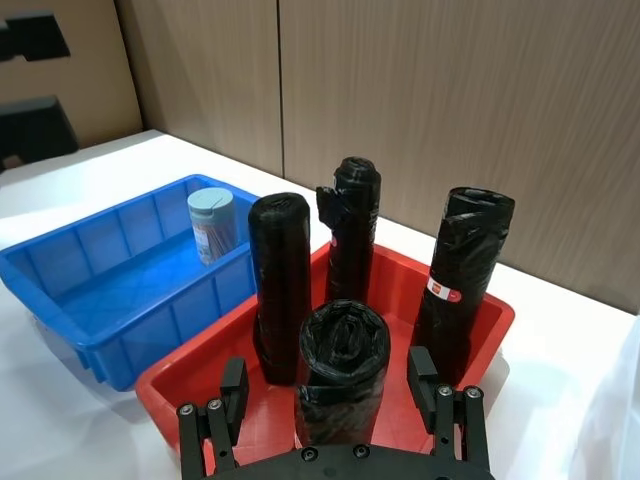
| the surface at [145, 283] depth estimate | 43.2 centimetres |
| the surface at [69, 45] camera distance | 67.2 centimetres |
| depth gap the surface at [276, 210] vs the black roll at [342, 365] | 9.2 centimetres |
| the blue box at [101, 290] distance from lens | 41.7 centimetres |
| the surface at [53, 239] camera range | 38.7 centimetres |
